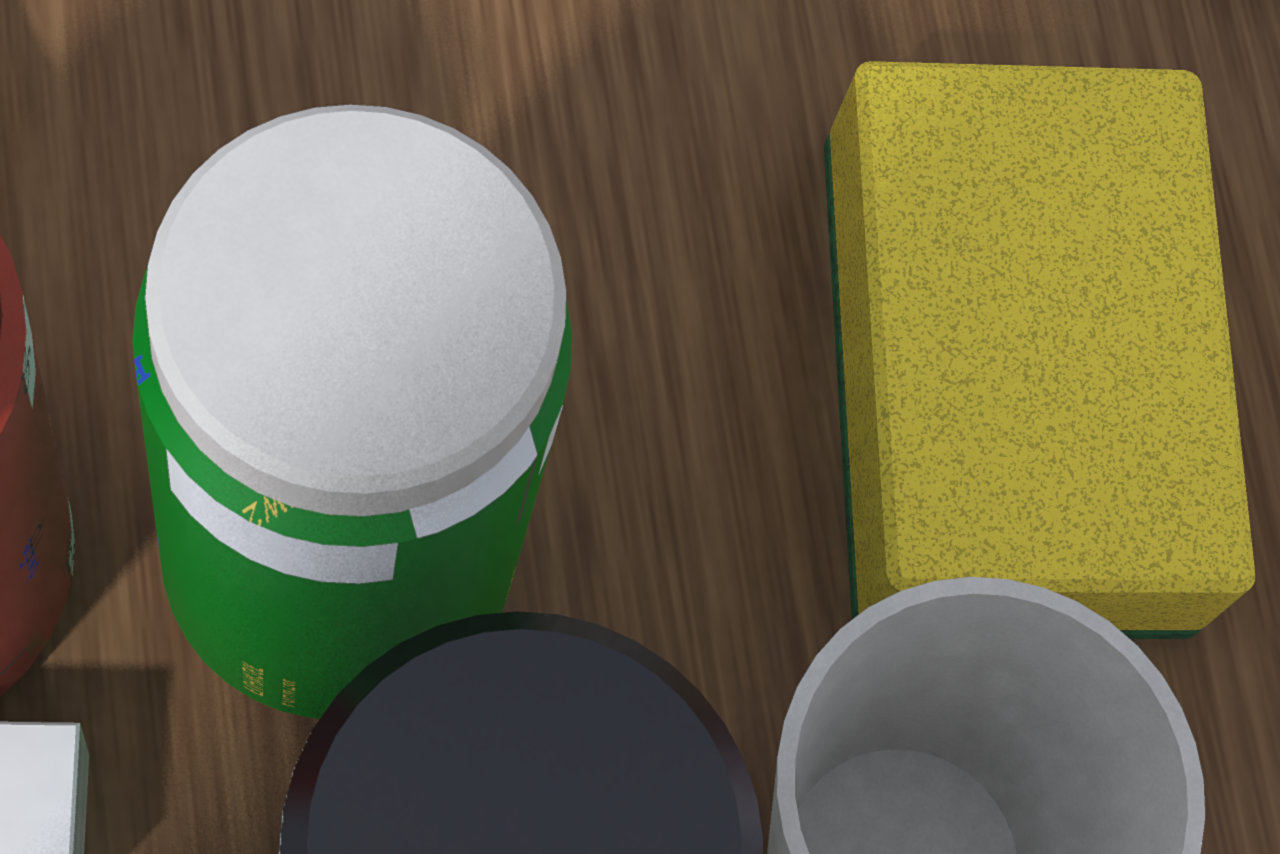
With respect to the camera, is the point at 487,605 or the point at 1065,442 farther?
the point at 1065,442

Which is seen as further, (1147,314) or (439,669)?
(1147,314)

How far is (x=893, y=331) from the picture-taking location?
21.15 inches

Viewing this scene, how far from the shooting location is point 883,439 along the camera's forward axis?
531 millimetres

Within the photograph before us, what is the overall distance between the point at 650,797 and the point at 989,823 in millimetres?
134

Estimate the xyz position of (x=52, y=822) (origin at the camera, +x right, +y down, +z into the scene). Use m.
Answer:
(-0.104, 0.070, 0.495)

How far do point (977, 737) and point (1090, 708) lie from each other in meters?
0.038

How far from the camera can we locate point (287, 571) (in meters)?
0.441

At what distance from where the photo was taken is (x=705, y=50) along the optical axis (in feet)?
1.948

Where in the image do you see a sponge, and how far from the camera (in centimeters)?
(1035, 340), 54.0 centimeters

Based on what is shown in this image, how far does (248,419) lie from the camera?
40.8cm

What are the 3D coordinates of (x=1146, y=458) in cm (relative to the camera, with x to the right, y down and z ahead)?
(9.7, 0.6, 53.5)

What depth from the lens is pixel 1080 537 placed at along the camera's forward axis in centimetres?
52.8

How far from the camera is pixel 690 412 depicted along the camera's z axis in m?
0.566

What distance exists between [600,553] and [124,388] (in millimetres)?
100

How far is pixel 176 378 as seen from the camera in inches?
16.12

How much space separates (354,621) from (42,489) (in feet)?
0.192
